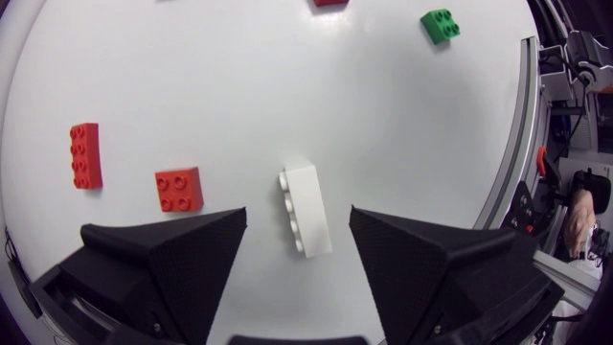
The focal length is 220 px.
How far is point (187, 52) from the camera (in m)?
0.151
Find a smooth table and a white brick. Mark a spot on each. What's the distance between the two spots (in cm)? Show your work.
Smooth table: at (287, 86), depth ≈ 16.0 cm
White brick: at (308, 206), depth ≈ 14.7 cm
Offset in the image plane ≈ 8.9 cm
Depth offset = 16.0 − 14.7 = 1.3 cm
Straight-line distance = √(offset in the image plane² + depth offset²) = √(8.9² + 1.3²) = 9.0 cm
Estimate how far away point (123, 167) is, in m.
0.154
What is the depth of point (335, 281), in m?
0.178
